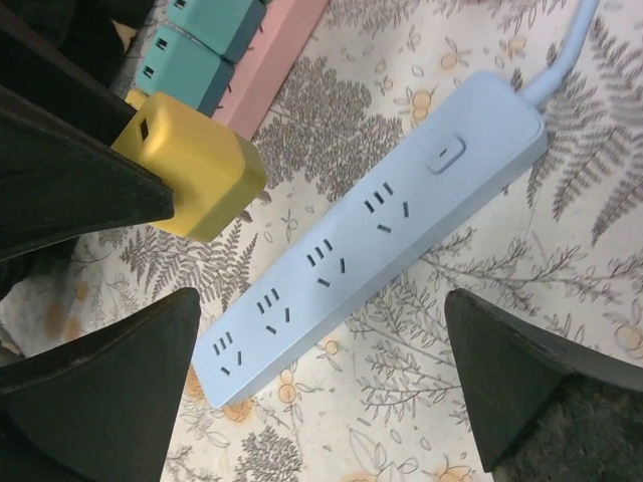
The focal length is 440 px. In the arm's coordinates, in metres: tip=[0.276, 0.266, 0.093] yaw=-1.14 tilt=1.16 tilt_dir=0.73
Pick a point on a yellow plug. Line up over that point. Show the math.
Yellow plug: at (203, 160)
Spot straight below the gripper: (421, 309)
Gap right in the image ≈ -0.022 m
Gap up in the image ≈ 0.044 m
Image right, in the arm's axes = (cos(yaw), sin(yaw)) = (cos(-1.14), sin(-1.14)) = (0.418, -0.909)
Image up, in the arm's axes = (-sin(yaw), cos(yaw)) = (0.909, 0.418)
Move = gap right × image right + gap up × image up = -0.022 × (0.418, -0.909) + 0.044 × (0.909, 0.418) = (0.031, 0.038) m
New position = tip + move = (0.276, 0.266) + (0.031, 0.038) = (0.307, 0.304) m
Distance to move = √(0.031² + 0.038²) = 0.049 m
Already lined up (within 0.02 m)? 0.049 ≥ 0.02, so no
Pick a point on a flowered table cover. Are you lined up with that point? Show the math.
Flowered table cover: at (603, 250)
Spot straight below the gripper: (421, 309)
Gap right in the image ≈ 0.082 m
Gap up in the image ≈ 0.022 m
Image right, in the arm's axes = (cos(yaw), sin(yaw)) = (cos(-1.14), sin(-1.14)) = (0.418, -0.909)
Image up, in the arm's axes = (-sin(yaw), cos(yaw)) = (0.909, 0.418)
Move = gap right × image right + gap up × image up = 0.082 × (0.418, -0.909) + 0.022 × (0.909, 0.418) = (0.054, -0.065) m
New position = tip + move = (0.276, 0.266) + (0.054, -0.065) = (0.330, 0.201) m
Distance to move = √(0.054² + (-0.065)²) = 0.085 m
Lined up (within 0.02 m)? 0.085 ≥ 0.02, so no
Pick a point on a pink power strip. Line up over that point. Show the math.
Pink power strip: at (265, 80)
Spot straight below the gripper: (421, 309)
Gap right in the image ≈ -0.090 m
Gap up in the image ≈ 0.149 m
Image right, in the arm's axes = (cos(yaw), sin(yaw)) = (cos(-1.14), sin(-1.14)) = (0.418, -0.909)
Image up, in the arm's axes = (-sin(yaw), cos(yaw)) = (0.909, 0.418)
Move = gap right × image right + gap up × image up = -0.090 × (0.418, -0.909) + 0.149 × (0.909, 0.418) = (0.098, 0.144) m
New position = tip + move = (0.276, 0.266) + (0.098, 0.144) = (0.374, 0.410) m
Distance to move = √(0.098² + 0.144²) = 0.174 m
Already lined up (within 0.02 m)? 0.174 ≥ 0.02, so no
